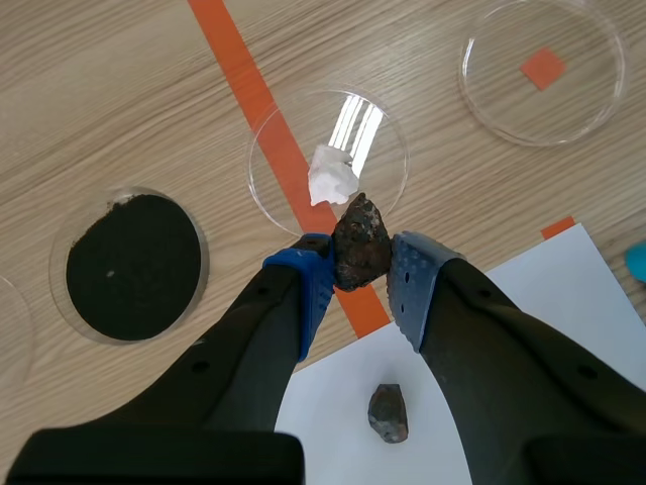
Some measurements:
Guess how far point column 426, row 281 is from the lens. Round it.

Around 12 cm.

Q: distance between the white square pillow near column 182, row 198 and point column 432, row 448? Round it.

White square pillow not found.

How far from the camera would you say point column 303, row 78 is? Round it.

Around 24 cm.

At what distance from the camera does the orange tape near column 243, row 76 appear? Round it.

Around 24 cm.

